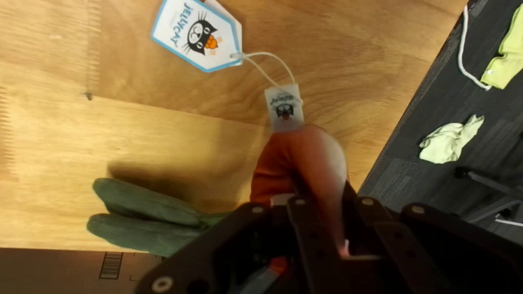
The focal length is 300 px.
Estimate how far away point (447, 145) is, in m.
2.040
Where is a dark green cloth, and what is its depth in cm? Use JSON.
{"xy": [146, 219], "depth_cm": 22.0}
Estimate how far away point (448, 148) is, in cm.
205.8
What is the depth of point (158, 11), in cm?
17.4
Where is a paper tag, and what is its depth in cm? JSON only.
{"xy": [284, 101], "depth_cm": 17.6}
